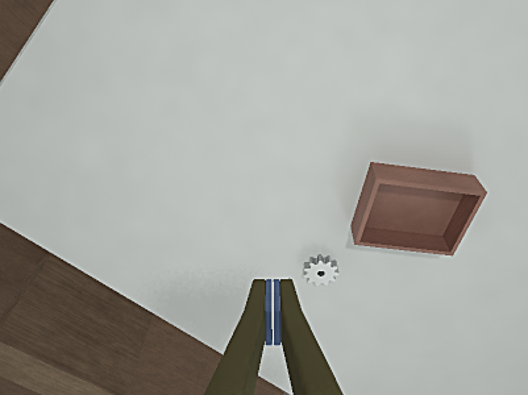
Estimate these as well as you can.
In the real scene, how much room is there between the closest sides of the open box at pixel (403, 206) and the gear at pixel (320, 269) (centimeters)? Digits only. 4.0
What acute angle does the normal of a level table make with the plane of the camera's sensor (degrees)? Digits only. 55
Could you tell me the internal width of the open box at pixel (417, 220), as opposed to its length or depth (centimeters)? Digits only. 5.9
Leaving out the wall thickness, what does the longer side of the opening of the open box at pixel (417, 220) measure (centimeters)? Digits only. 7.9
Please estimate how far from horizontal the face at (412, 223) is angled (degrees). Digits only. 0
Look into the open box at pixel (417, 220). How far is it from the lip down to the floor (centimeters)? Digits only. 2.2
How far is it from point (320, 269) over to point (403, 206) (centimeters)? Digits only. 9.7
